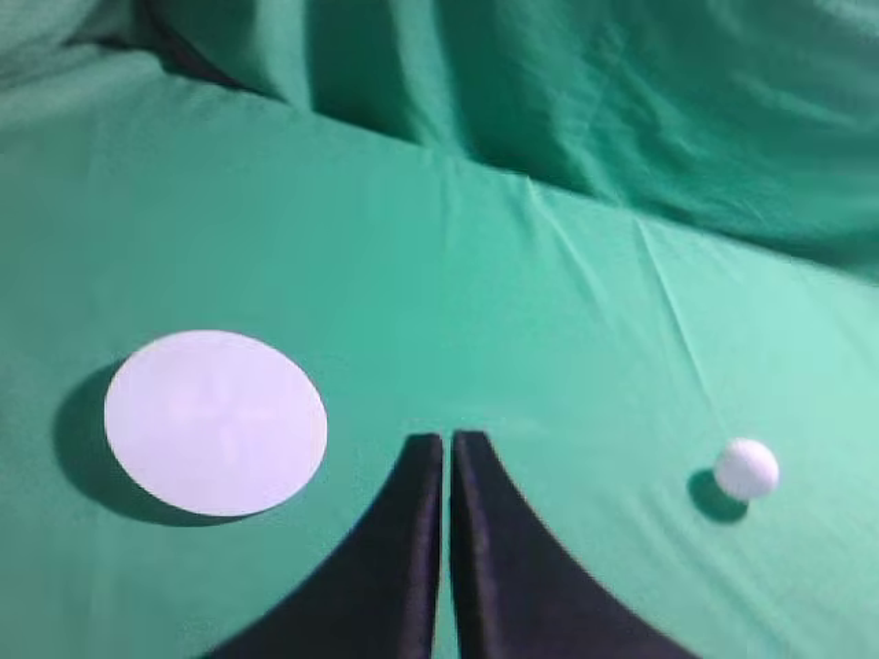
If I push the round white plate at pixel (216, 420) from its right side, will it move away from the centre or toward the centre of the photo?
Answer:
away from the centre
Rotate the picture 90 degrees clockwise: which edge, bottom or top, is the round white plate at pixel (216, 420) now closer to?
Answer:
top
